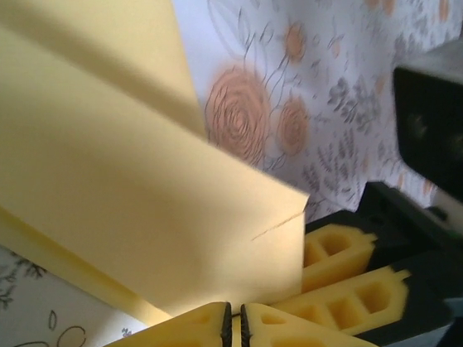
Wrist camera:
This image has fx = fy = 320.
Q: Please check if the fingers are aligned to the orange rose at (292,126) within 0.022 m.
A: No
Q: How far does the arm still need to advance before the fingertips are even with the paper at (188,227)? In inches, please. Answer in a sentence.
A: To be level with the paper at (188,227), the gripper must still advance 0.5 in.
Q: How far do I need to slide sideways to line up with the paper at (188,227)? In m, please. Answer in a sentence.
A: Relative to the jaws, the side-to-side position of the paper at (188,227) is 0.014 m to the left.
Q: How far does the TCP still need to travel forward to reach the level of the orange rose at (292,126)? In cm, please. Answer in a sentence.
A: To be level with the orange rose at (292,126), the gripper must still advance 8.8 cm.
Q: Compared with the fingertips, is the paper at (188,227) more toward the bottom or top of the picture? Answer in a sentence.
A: The paper at (188,227) is closer to the top edge than the fingertips.
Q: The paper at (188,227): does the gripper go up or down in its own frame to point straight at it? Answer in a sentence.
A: In the gripper's own frame, pointing straight at the paper at (188,227) requires the gripper to move up.
